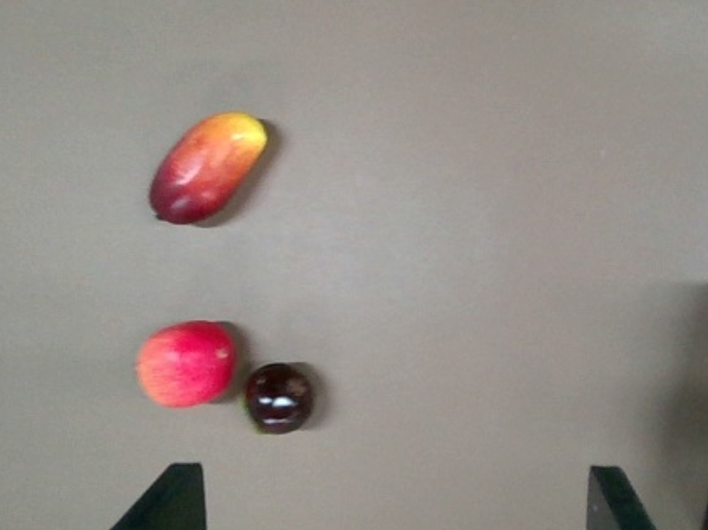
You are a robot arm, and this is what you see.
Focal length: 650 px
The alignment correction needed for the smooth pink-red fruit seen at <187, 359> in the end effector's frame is 199 mm to the left and 59 mm down.
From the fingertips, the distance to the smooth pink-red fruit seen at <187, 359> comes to 427 mm.
